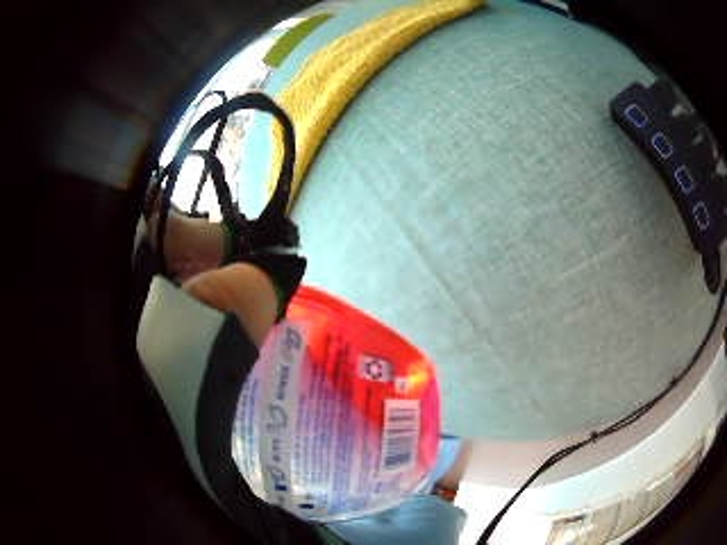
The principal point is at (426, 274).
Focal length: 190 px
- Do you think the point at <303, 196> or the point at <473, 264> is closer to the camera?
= point at <473, 264>
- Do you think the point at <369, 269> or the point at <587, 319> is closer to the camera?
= point at <587, 319>
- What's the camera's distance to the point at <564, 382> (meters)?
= 0.099
